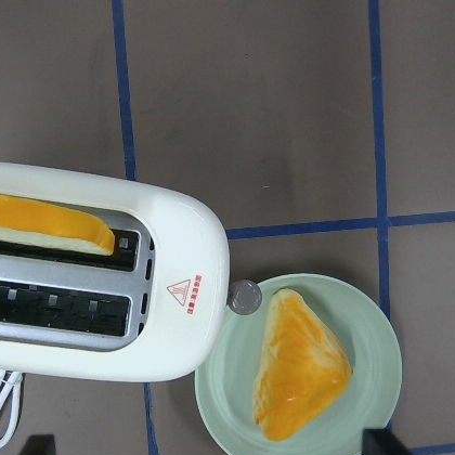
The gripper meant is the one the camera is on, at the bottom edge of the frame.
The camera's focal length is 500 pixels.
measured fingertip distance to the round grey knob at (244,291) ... 191 mm.
